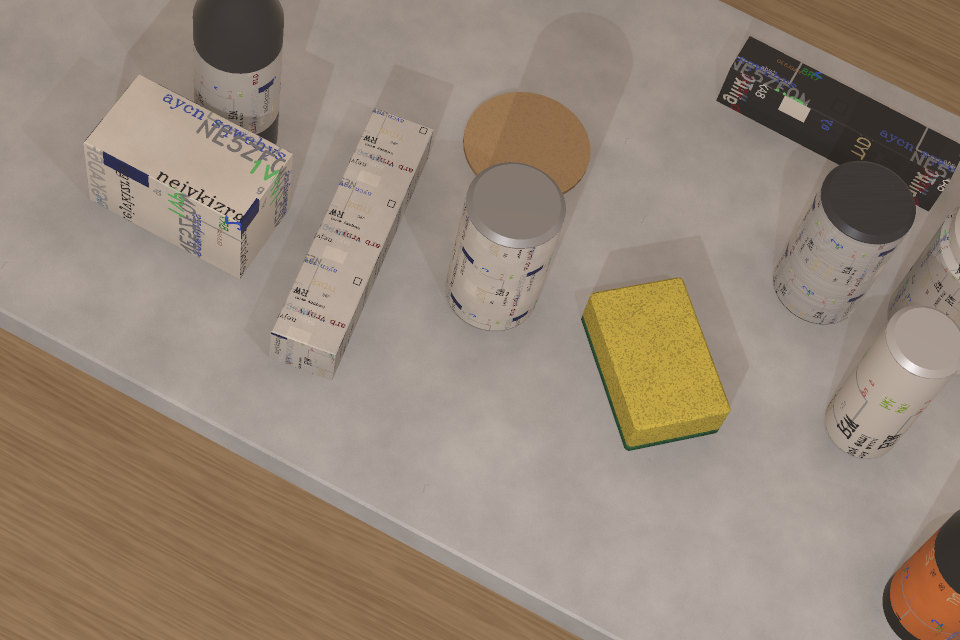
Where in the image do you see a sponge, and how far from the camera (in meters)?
(654,363), 1.164 meters

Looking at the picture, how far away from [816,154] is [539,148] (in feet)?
0.713

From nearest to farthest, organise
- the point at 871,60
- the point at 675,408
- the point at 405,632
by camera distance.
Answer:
1. the point at 675,408
2. the point at 405,632
3. the point at 871,60

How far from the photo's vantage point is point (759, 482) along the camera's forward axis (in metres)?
1.173

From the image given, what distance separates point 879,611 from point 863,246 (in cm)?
24.4

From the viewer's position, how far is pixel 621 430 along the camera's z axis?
1.171m

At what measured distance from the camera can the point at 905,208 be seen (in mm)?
1149

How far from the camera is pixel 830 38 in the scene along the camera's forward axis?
2.432 meters

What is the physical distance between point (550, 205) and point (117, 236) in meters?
0.312

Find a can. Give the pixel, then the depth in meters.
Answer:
(843, 241), 1.144 meters

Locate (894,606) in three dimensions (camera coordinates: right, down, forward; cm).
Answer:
(27.2, 18.8, 112.2)

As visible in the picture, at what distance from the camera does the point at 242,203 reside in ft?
3.730

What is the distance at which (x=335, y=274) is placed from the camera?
1161 mm

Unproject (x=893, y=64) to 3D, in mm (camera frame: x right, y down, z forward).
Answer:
(586, -362, 2425)

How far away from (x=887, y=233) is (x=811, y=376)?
0.433ft

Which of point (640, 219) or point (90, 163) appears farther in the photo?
point (640, 219)

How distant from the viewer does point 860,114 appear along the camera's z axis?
4.201ft

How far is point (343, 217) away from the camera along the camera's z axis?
1183 millimetres

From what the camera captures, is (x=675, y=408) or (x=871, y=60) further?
(x=871, y=60)
